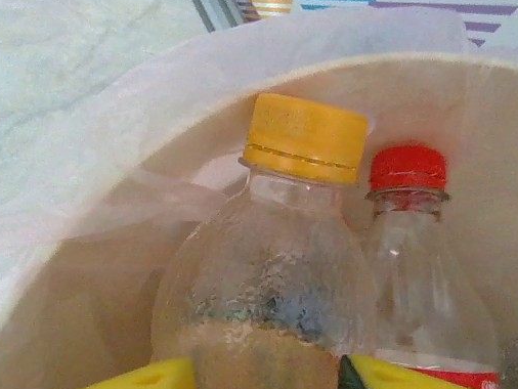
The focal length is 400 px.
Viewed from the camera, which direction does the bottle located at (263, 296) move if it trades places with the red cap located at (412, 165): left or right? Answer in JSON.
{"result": "right"}
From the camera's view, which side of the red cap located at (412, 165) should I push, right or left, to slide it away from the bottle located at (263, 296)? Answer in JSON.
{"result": "left"}
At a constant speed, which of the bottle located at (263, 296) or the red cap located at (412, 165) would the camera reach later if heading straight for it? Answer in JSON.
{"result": "the red cap"}
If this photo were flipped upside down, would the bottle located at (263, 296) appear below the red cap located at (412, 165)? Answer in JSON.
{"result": "no"}
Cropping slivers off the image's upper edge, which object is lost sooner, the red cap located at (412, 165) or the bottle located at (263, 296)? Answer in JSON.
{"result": "the red cap"}
